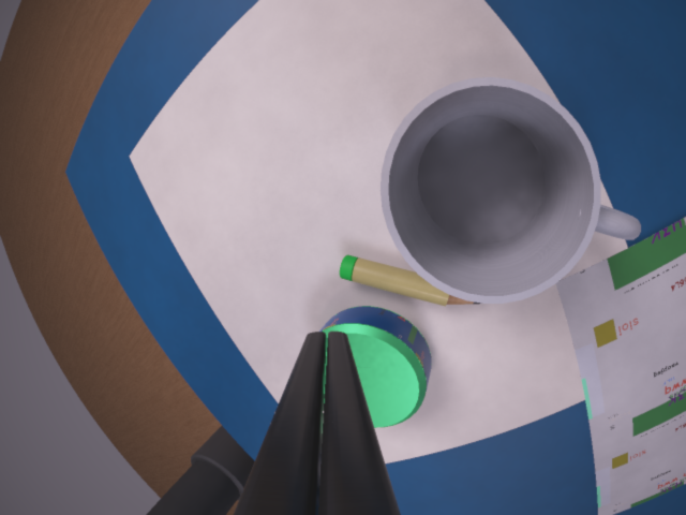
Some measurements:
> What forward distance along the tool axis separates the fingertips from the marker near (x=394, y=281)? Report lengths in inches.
Something like 2.9 inches.
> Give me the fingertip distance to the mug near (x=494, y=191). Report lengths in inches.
Estimated at 4.9 inches.
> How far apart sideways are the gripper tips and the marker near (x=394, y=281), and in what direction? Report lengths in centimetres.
3.7 centimetres to the right.
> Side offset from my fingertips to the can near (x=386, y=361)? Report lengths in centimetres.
That's 3.2 centimetres to the right.
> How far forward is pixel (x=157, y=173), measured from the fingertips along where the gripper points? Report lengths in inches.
6.8 inches from the fingertips.
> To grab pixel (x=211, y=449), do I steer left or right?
The answer is left.
